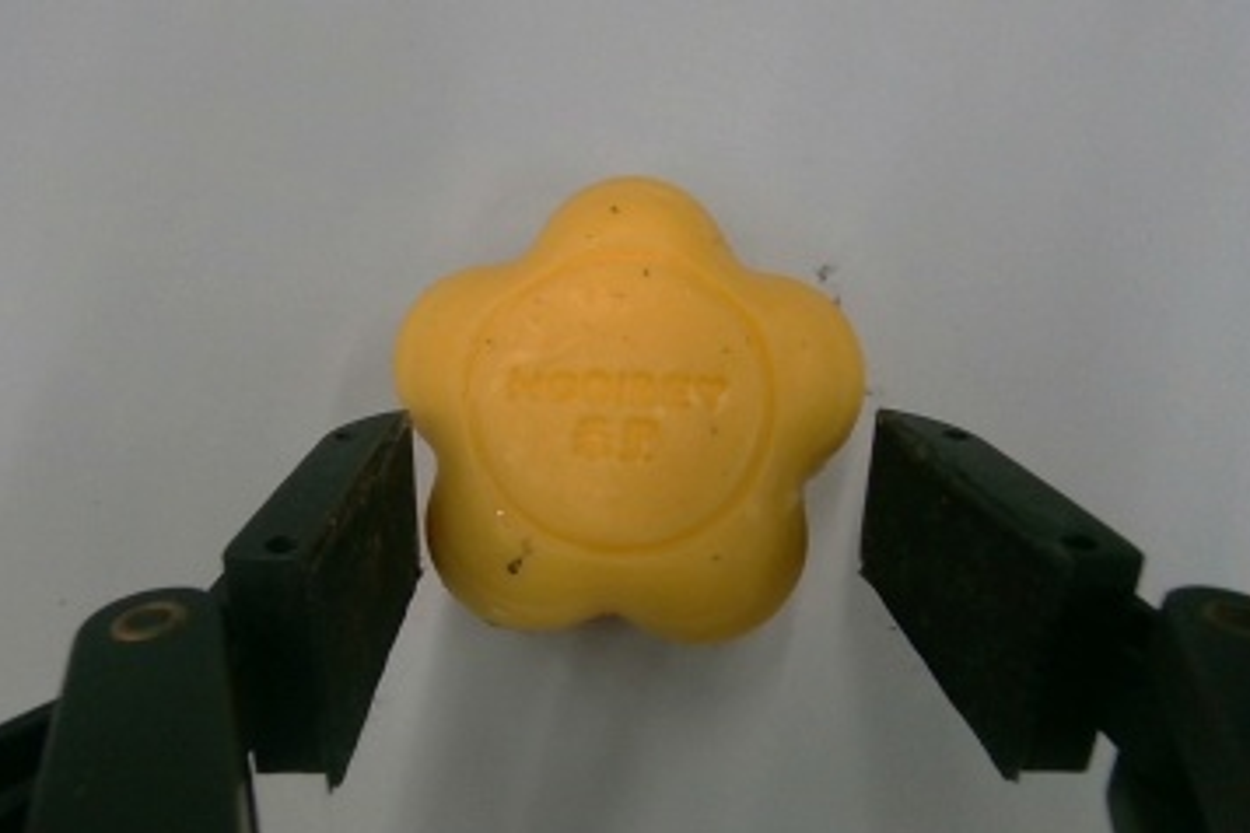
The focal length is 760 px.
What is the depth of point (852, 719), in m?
0.118
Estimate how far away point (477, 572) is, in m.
0.097
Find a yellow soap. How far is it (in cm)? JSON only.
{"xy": [628, 411], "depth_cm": 9.5}
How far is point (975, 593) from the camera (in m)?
0.077
